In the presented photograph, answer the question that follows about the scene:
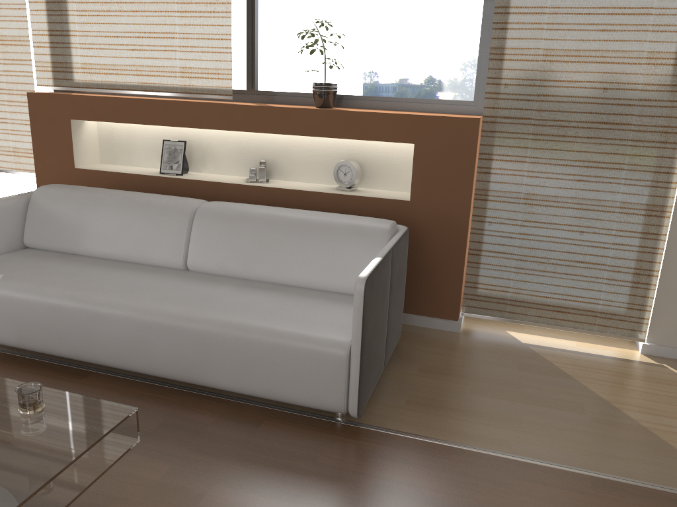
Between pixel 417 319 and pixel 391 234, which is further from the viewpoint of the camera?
pixel 417 319

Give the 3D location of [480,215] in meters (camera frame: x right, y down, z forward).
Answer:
(0.79, -0.21, 3.25)

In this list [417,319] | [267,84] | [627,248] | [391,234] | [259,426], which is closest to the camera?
[259,426]

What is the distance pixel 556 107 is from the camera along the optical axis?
118 inches

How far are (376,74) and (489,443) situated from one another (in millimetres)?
2188

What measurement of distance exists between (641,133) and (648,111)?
11 centimetres

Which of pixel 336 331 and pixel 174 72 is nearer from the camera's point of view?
pixel 336 331

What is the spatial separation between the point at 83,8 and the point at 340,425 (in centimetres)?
300

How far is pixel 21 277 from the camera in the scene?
283cm

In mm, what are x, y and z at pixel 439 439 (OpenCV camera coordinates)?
(404, 744, 2335)

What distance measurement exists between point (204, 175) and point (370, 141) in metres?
1.12

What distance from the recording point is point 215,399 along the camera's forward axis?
8.40ft

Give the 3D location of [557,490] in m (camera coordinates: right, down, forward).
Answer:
(0.78, 0.84, 2.08)

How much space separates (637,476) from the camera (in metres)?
2.17

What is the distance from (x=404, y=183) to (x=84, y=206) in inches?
71.8

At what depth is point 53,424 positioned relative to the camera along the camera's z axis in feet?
5.98

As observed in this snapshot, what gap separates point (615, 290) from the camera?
10.3 ft

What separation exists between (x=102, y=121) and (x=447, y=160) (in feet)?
7.16

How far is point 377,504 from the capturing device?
197 centimetres

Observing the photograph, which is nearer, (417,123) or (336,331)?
(336,331)

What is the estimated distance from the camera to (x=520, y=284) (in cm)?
328

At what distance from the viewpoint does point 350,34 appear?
3.46m

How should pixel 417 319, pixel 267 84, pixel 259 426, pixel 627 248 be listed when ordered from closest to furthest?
pixel 259 426 < pixel 627 248 < pixel 417 319 < pixel 267 84
